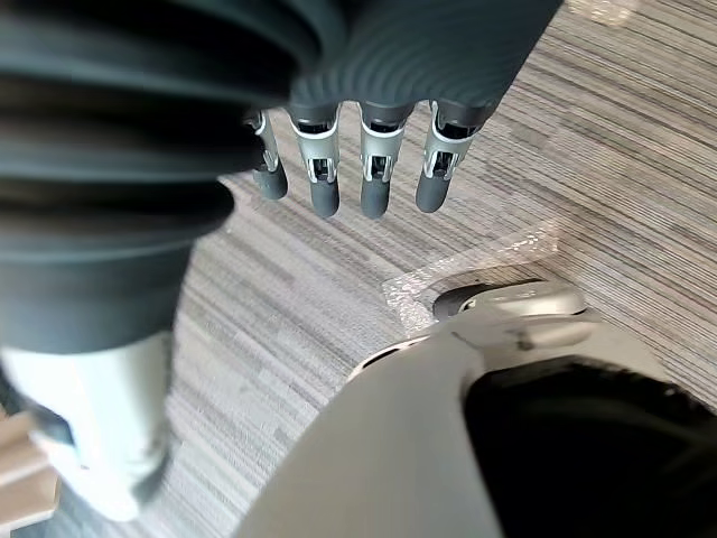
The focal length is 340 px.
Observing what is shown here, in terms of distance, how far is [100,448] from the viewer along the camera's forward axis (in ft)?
0.344

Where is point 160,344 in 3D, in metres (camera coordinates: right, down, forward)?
(-0.053, 0.018, 0.095)

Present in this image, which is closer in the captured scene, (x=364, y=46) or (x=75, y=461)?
(x=364, y=46)

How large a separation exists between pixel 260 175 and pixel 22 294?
0.121 meters

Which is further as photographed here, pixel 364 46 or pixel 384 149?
pixel 384 149

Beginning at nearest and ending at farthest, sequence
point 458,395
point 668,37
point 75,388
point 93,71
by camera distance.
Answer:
1. point 93,71
2. point 75,388
3. point 458,395
4. point 668,37

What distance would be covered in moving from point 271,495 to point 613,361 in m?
0.182

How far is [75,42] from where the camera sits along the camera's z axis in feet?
0.139

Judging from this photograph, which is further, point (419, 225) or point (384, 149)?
point (419, 225)

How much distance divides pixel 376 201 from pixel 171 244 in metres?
0.109

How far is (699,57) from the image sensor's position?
422mm

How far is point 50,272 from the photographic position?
0.066 metres

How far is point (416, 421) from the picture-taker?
108 mm

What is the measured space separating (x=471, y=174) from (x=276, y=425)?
1.850 ft

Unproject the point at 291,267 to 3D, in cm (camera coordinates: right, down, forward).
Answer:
(-10.7, -2.8, 63.1)

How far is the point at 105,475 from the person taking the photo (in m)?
0.113

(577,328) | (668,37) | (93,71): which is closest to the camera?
(93,71)

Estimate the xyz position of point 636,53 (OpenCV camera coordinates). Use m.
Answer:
(0.386, -0.307, 0.444)

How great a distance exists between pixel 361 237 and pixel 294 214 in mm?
137

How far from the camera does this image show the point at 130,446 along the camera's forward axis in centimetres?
11.0

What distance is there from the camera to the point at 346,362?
1.986 feet

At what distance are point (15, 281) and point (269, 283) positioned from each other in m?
0.588

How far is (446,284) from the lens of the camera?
54.7 centimetres
